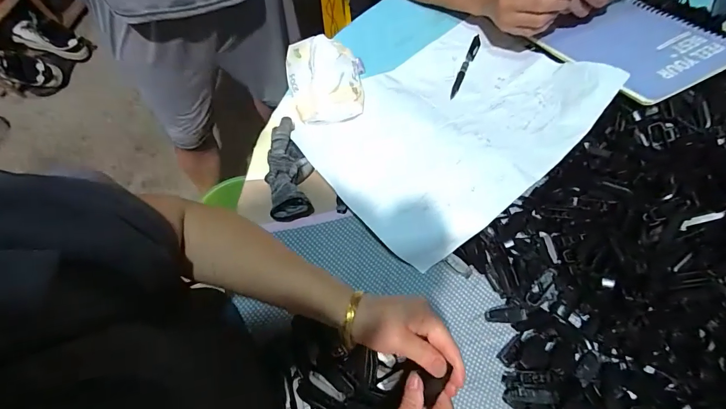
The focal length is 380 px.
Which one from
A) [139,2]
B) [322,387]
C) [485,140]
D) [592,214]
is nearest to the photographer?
[322,387]

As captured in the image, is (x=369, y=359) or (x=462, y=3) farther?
(x=462, y=3)

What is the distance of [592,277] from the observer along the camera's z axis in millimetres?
478

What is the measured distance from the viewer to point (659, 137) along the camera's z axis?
0.490m

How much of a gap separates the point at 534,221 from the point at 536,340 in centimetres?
15.9

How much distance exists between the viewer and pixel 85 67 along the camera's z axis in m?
1.753

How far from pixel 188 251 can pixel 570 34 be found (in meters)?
0.666

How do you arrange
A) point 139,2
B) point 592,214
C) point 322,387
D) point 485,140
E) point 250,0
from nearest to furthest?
point 322,387
point 592,214
point 485,140
point 139,2
point 250,0

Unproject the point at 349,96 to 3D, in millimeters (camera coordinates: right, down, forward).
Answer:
(-20, -165, 577)

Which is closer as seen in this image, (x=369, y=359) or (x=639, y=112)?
(x=369, y=359)

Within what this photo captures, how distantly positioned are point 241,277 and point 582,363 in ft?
1.387

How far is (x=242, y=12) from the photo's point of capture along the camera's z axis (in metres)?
0.713

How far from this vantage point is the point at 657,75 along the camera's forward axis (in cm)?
53.1

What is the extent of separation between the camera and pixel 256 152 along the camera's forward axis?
603 millimetres

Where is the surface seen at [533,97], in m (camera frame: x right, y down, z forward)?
(0.266, -0.166, 0.592)

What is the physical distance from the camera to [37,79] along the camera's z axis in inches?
62.20

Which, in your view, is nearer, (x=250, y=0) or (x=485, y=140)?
(x=485, y=140)

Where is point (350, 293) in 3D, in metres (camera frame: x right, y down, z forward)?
(-0.012, 0.084, 0.356)

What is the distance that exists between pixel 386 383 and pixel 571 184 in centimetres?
35.7

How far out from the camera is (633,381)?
18.09 inches

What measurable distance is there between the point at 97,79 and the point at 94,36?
28.9 centimetres

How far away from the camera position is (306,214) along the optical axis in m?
0.545
